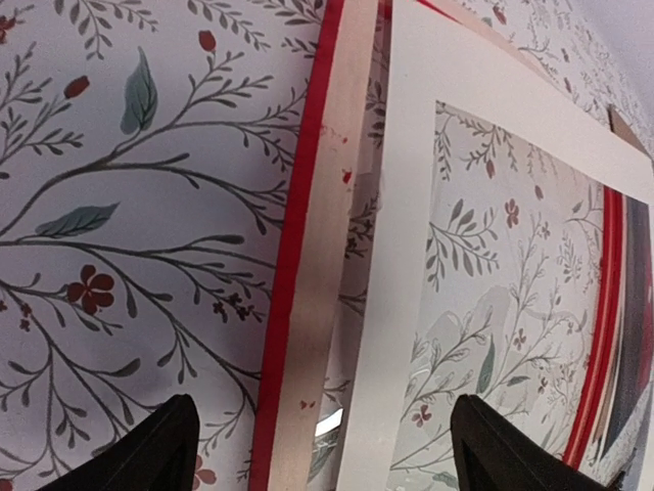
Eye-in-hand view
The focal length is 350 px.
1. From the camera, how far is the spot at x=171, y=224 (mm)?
Maybe 106 mm.
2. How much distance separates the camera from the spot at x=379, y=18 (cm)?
It's roughly 14.2 cm from the lens.
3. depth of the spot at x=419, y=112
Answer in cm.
The depth is 15.3 cm.
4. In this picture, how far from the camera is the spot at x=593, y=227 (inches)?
Around 9.8 in.
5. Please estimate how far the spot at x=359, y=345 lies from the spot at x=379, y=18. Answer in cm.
Best guess: 14.8 cm.
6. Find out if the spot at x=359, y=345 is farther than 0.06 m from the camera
Yes
